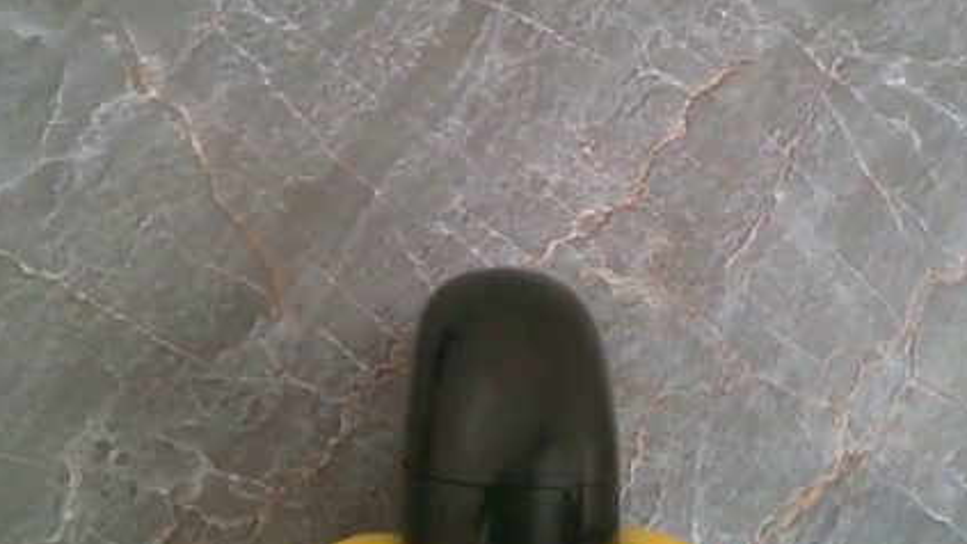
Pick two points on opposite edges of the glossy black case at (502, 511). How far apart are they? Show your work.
Physical size ~ 1.9 cm
Edges: (402, 510), (617, 514)
Apparent size = sqrt((617 - 402)**2 + (514 - 510)**2) = 215 px
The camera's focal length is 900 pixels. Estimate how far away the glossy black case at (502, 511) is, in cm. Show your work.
Depth = focal length * physical size / apparent size = 900 * 1.9 / 215 = 8.0 cm
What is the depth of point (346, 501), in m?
0.117
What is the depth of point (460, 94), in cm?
12.9
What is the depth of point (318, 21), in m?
0.124
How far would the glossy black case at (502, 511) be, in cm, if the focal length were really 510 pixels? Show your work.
Depth = focal length * physical size / apparent size = 510 * 1.9 / 215 = 4.5 cm
